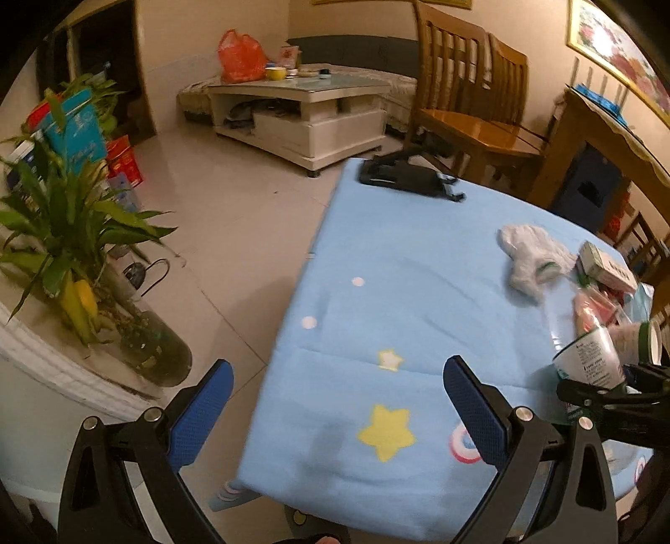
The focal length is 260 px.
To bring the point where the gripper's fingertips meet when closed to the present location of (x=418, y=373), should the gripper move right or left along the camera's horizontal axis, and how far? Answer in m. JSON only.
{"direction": "right", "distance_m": 0.061}

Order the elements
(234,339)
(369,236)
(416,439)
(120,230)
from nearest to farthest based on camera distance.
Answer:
(416,439)
(369,236)
(120,230)
(234,339)

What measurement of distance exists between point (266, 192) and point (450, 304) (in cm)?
111.0

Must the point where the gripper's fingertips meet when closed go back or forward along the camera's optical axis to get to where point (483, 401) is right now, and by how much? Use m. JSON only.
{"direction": "back", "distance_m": 0.059}

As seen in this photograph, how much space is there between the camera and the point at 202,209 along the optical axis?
1.065 metres

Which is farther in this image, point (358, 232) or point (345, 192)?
point (345, 192)

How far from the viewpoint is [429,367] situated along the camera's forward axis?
0.185 metres

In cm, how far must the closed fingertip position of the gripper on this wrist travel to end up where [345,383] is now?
5.9

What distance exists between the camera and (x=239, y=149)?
1461 millimetres

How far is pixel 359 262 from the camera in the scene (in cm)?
24.8

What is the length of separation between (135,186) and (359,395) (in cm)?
193.1

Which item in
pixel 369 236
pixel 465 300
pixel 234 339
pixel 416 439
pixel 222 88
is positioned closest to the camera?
pixel 416 439

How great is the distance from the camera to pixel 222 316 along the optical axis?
0.735 m

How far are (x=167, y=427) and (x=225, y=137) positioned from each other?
215.9 cm

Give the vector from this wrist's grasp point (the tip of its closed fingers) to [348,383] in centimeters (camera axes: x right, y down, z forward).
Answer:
(0.8, 3.4, 4.8)

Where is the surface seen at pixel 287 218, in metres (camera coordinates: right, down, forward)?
(-0.208, -0.288, 1.011)

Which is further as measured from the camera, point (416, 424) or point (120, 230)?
point (120, 230)

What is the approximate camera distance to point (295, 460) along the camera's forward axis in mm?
143

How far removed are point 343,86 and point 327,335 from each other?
125.9cm

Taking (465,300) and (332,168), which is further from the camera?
(332,168)

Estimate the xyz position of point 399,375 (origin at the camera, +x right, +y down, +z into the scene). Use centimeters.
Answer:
(4.6, 6.5, 18.2)

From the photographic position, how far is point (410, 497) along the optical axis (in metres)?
0.126

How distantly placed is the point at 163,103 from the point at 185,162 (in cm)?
144.9

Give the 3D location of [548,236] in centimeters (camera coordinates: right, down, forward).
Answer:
(29.9, -7.4, 26.9)

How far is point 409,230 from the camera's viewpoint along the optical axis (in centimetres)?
27.9

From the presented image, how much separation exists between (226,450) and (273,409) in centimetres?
51.6

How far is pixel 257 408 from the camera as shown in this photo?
0.165m
